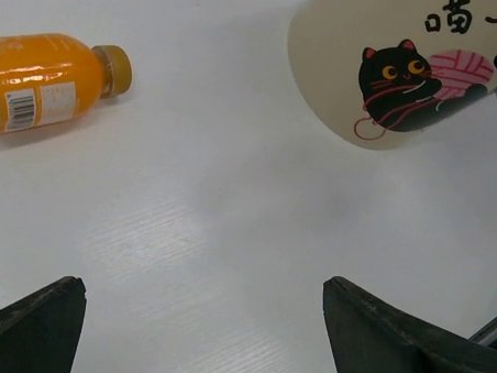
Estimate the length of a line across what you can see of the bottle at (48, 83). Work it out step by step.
Real span ≈ 6.3 cm
Opposite edges: (41, 34), (55, 122)
Span in pixels = √((55 − 41)² + (122 − 34)²) = 89 px
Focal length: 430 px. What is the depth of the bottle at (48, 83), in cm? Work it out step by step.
Distance = focal length × real span ÷ span in pixels = 430 × 6.3 ÷ 89 = 30.4 cm
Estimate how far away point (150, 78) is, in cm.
40.7
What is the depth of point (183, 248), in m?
0.38
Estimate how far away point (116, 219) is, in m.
0.36
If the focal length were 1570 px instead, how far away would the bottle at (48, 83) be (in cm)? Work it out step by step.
Distance = focal length × real span ÷ span in pixels = 1570 × 6.3 ÷ 89 = 111.1 cm
